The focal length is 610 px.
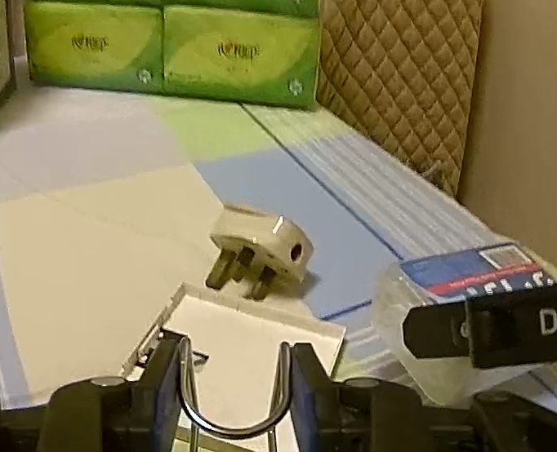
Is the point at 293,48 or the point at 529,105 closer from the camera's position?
the point at 293,48

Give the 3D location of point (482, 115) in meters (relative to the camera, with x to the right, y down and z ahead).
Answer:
(0.337, -0.179, 0.954)

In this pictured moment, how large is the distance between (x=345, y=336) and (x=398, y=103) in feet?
1.85

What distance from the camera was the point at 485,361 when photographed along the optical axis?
0.519 ft

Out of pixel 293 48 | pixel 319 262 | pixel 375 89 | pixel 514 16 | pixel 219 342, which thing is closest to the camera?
pixel 219 342

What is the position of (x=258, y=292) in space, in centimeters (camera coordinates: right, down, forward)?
(-1.0, 3.4, 31.5)

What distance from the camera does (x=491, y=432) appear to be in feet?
0.28

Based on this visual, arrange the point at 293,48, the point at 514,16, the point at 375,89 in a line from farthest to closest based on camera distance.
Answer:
the point at 514,16
the point at 375,89
the point at 293,48

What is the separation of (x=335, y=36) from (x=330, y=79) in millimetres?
57

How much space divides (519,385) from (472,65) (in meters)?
0.67

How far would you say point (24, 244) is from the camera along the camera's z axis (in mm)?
332

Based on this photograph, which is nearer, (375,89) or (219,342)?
(219,342)

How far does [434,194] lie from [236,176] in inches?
5.57

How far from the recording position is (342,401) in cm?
11.3

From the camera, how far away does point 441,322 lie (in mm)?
179

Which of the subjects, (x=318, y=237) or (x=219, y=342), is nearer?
(x=219, y=342)

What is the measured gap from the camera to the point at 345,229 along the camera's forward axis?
38.0 cm

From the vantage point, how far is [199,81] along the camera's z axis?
510mm

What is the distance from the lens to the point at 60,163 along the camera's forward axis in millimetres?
411

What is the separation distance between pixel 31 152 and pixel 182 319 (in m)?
0.21

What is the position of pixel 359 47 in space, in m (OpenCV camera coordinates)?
(0.103, -0.222, 0.736)

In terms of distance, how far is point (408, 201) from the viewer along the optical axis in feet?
1.38

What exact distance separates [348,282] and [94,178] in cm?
18.7
